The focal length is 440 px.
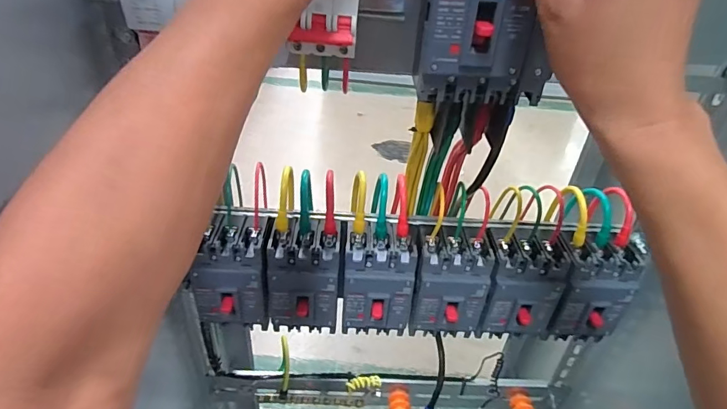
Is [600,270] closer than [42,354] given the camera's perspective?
No

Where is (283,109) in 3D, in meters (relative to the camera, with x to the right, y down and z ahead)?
(-0.393, -0.466, 2.160)

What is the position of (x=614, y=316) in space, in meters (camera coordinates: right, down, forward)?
(0.282, 0.126, 0.494)

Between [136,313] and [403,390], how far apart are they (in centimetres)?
57.4

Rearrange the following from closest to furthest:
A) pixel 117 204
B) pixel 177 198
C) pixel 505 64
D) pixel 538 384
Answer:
pixel 117 204
pixel 177 198
pixel 505 64
pixel 538 384

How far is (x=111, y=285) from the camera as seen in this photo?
0.624ft

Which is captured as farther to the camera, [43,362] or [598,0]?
[598,0]

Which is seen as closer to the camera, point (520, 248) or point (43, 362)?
point (43, 362)

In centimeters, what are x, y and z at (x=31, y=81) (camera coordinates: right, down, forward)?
(-23.3, -8.6, 30.9)

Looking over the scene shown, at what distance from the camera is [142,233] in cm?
20.0

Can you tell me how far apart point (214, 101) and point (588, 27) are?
19.7cm

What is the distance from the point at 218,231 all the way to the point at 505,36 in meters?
0.336

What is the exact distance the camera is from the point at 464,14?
313 mm

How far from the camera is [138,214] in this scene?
19.9 cm

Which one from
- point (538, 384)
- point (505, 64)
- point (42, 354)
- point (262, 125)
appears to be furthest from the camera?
point (262, 125)

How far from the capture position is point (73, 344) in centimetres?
18.1

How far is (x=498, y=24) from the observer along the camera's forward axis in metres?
0.313

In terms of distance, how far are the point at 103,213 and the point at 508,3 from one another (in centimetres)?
28.3

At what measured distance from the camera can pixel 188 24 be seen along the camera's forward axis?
0.234m

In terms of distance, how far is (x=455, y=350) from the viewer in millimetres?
1098

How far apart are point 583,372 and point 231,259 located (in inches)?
23.11

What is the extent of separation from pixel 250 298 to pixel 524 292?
11.71 inches

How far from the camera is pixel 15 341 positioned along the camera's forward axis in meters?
0.166
